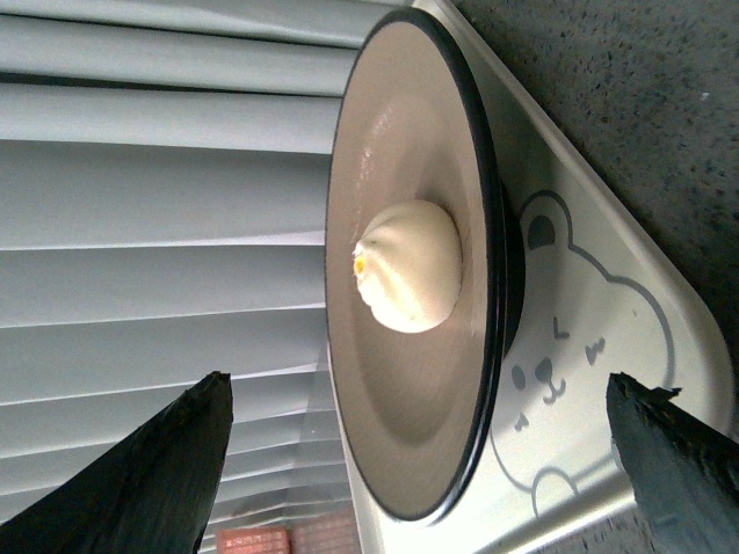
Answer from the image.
Query: How far does the camera sit from pixel (x=192, y=416)?
Result: 8.1 centimetres
Query: Range to pixel (x=150, y=53)?
Result: 30.3 centimetres
Query: What's the depth to pixel (x=681, y=425)?
Result: 8.0 centimetres
